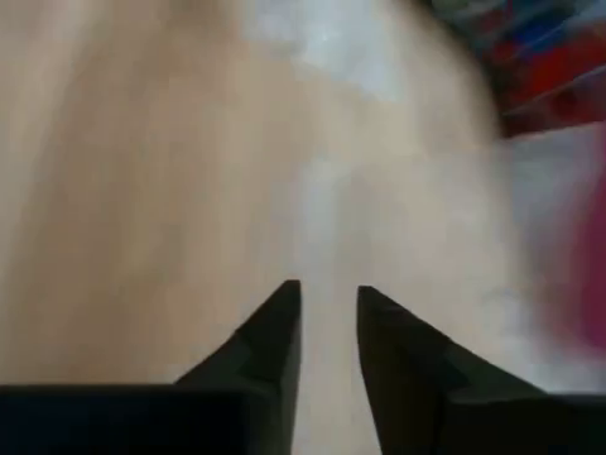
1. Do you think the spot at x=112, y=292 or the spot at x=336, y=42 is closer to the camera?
The spot at x=112, y=292 is the nearer one.
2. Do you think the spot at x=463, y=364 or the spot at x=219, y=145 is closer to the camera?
The spot at x=463, y=364 is the nearer one.
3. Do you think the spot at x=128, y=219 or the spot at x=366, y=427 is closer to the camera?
The spot at x=128, y=219 is the nearer one.
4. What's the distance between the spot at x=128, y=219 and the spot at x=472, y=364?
Best guess: 13.5 cm.
